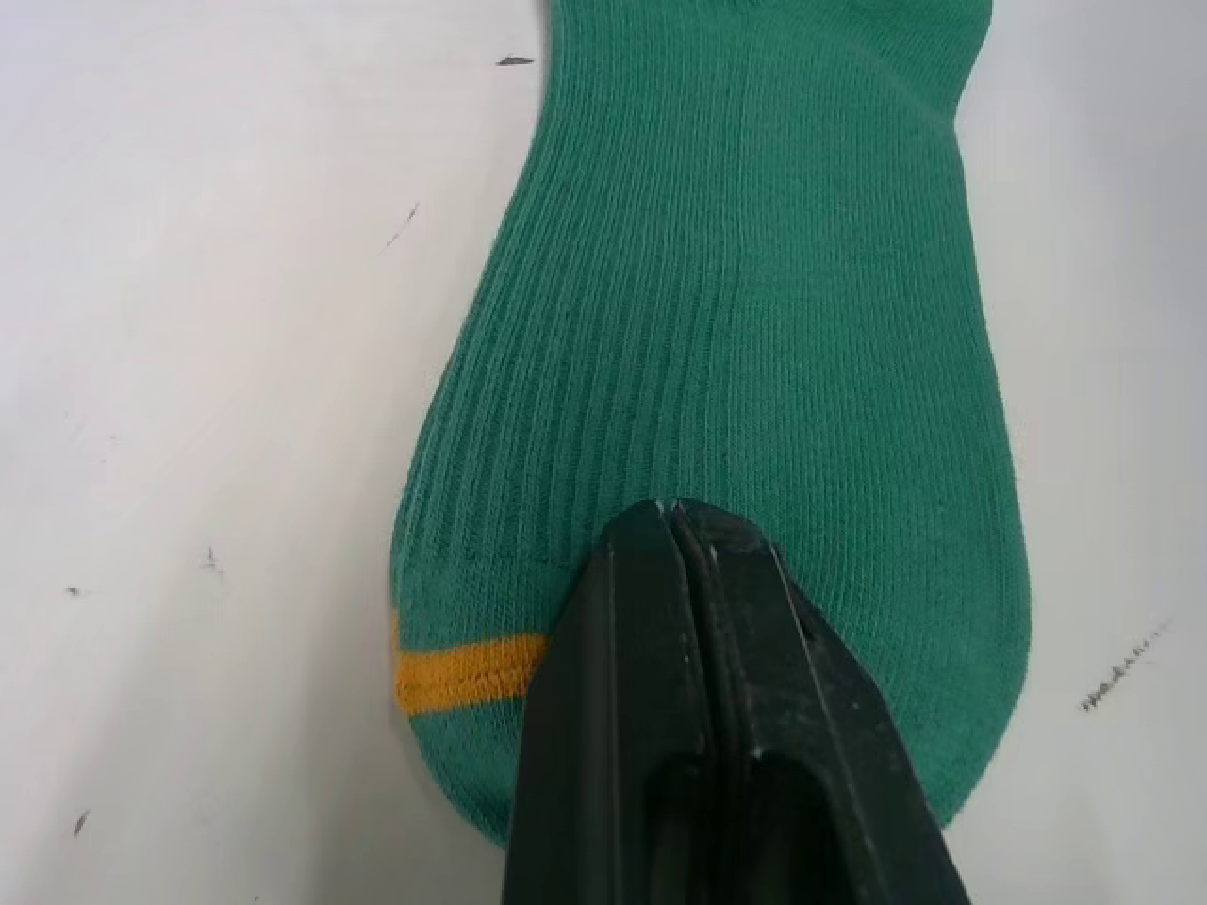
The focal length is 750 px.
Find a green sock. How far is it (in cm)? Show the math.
Location: (727, 312)
Edges: (424, 425), (998, 398)
Size in the image = √((998 − 424)² + (425 − 398)²) = 575 px
Real size ≈ 8.8 cm
Depth = focal length × real size ÷ size in the image = 750 × 8.8 ÷ 575 = 11.5 cm
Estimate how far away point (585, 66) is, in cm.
14.2
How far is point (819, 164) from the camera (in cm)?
13.4
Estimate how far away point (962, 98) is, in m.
0.155
